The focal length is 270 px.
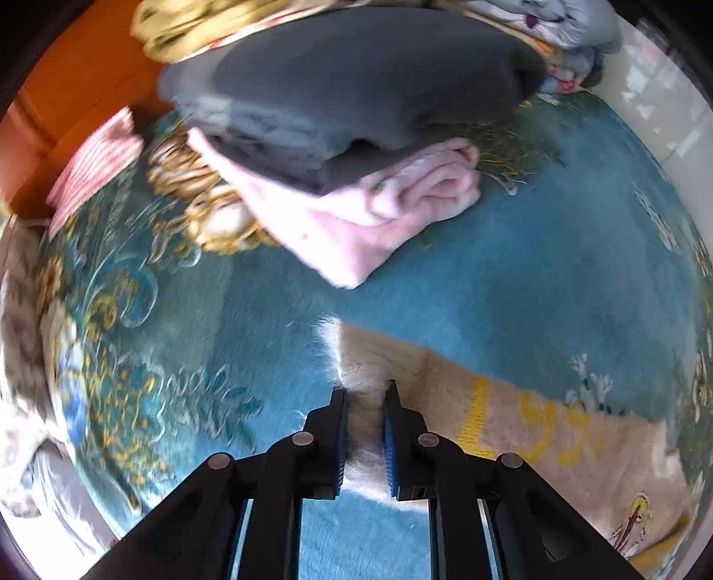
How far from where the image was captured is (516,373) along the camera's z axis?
0.23m

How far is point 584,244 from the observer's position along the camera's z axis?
28.7 cm

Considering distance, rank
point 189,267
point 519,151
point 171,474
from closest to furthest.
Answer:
point 171,474 < point 189,267 < point 519,151

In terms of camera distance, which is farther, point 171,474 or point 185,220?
point 185,220

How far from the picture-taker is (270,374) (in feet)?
0.71

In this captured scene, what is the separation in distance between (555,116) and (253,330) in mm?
764

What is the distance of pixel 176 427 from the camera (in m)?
0.19

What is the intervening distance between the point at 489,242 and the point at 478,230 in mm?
18

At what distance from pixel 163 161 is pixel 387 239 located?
34.2 centimetres

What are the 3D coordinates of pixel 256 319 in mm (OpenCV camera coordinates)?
(-88, 8, 227)

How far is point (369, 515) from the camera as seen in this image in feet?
0.61

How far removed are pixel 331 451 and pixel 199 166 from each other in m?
0.36

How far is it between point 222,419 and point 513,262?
0.33 m

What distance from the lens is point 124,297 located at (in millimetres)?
221

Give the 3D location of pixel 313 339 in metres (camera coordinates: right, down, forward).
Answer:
(-0.037, 0.024, 0.227)

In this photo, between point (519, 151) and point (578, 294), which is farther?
point (519, 151)

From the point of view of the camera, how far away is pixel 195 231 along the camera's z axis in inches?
9.75

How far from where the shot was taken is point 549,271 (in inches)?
10.50

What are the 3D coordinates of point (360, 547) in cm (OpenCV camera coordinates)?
(0.2, 20.8, 17.6)

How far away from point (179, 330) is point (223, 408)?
8.5 cm

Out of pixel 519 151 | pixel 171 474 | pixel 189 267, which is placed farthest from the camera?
pixel 519 151

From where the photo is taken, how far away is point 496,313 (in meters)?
0.25

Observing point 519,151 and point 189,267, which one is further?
point 519,151
